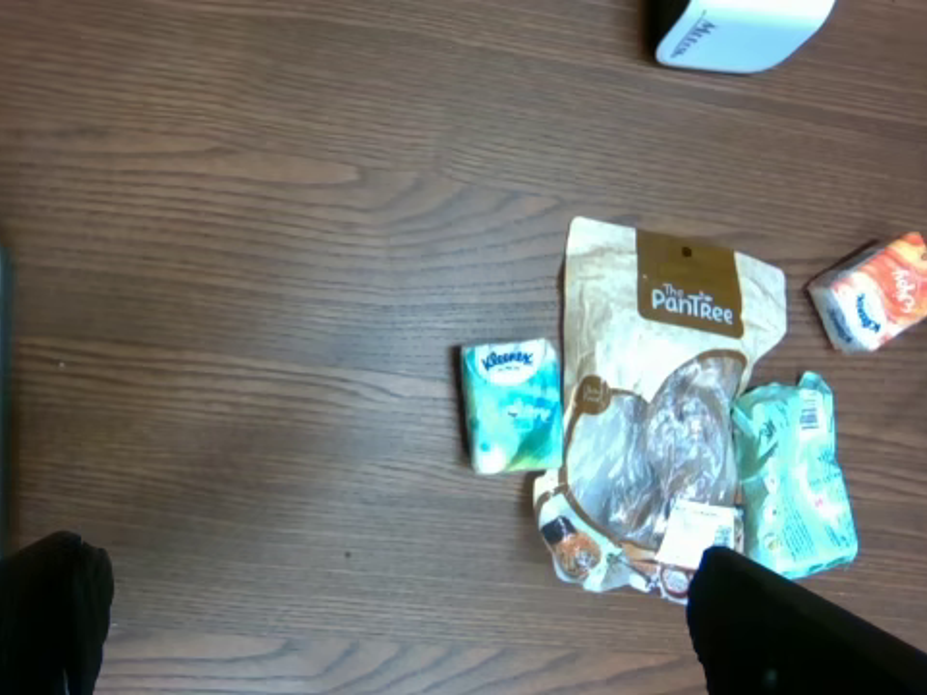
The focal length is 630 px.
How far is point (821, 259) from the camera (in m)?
0.43
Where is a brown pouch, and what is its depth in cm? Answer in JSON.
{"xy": [676, 367], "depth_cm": 37.6}
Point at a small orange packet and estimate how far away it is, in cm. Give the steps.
Position in the image: (879, 292)
Edges: (857, 256), (901, 333)
Size in the image = sqrt((901 - 857)**2 + (333 - 256)**2) = 89 px
Actual size ~ 5.8 cm
Depth = focal length * actual size / size in the image = 630 * 5.8 / 89 = 41.1 cm
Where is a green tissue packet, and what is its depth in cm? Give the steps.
Position in the image: (508, 404)
Edges: (506, 343), (517, 472)
Size in the image = sqrt((517 - 506)**2 + (472 - 343)**2) = 129 px
Actual size ~ 7.5 cm
Depth = focal length * actual size / size in the image = 630 * 7.5 / 129 = 36.6 cm
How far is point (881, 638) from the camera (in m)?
0.07
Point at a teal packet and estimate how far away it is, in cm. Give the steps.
Position in the image: (792, 479)
Edges: (772, 383), (807, 575)
Size in the image = sqrt((807 - 772)**2 + (575 - 383)**2) = 195 px
Actual size ~ 12.0 cm
Depth = focal length * actual size / size in the image = 630 * 12.0 / 195 = 38.8 cm
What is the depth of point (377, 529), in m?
0.38
